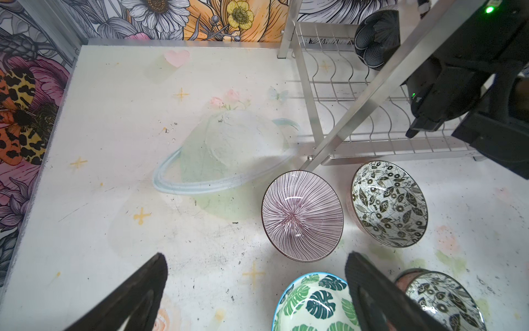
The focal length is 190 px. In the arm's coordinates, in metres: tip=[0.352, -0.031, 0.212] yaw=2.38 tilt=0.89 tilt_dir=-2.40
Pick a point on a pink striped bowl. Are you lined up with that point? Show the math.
Pink striped bowl: at (302, 214)
Where the gripper would land if lowered vertically: (244, 255)
Gap right in the image ≈ 0.090 m
Gap up in the image ≈ 0.054 m
Image right, in the arm's axes = (cos(yaw), sin(yaw)) = (cos(2.38), sin(2.38)) = (-0.724, 0.690)
Image up, in the arm's axes = (-sin(yaw), cos(yaw)) = (-0.690, -0.724)
Move = gap right × image right + gap up × image up = 0.090 × (-0.724, 0.690) + 0.054 × (-0.690, -0.724) = (-0.102, 0.023) m
New position = tip + move = (0.352, -0.031) + (-0.102, 0.023) = (0.250, -0.008) m
Length of the move = √((-0.102)² + 0.023²) = 0.105 m
Lined up (within 0.02 m)? 0.105 ≥ 0.02, so no
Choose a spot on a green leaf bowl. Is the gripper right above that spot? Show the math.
Green leaf bowl: at (312, 303)
Where the gripper would land if lowered vertically: (244, 255)
Gap right in the image ≈ 0.094 m
Gap up in the image ≈ -0.057 m
Image right, in the arm's axes = (cos(yaw), sin(yaw)) = (cos(2.38), sin(2.38)) = (-0.724, 0.690)
Image up, in the arm's axes = (-sin(yaw), cos(yaw)) = (-0.690, -0.724)
Move = gap right × image right + gap up × image up = 0.094 × (-0.724, 0.690) + (-0.057) × (-0.690, -0.724) = (-0.029, 0.106) m
New position = tip + move = (0.352, -0.031) + (-0.029, 0.106) = (0.323, 0.075) m
Length of the move = √((-0.029)² + 0.106²) = 0.110 m
Lined up (within 0.02 m)? 0.110 ≥ 0.02, so no
